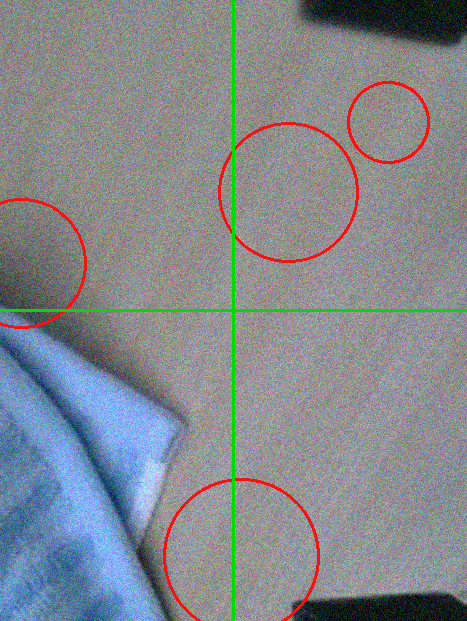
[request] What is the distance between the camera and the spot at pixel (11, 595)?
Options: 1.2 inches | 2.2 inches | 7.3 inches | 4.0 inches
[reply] 7.3 inches
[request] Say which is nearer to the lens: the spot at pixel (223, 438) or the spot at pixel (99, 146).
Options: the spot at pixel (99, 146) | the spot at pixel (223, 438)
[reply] the spot at pixel (223, 438)
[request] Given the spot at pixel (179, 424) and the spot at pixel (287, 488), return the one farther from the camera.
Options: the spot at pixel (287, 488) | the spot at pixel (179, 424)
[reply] the spot at pixel (179, 424)
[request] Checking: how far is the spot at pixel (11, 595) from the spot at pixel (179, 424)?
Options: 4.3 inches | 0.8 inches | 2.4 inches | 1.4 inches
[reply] 2.4 inches
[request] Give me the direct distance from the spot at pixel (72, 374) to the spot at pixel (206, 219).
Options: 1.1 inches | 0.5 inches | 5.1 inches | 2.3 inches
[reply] 2.3 inches
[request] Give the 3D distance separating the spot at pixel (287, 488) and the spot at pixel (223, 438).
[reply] 1.0 inches
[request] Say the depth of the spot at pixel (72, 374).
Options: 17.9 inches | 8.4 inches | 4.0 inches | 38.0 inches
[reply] 8.4 inches
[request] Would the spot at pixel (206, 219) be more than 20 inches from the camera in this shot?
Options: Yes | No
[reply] No
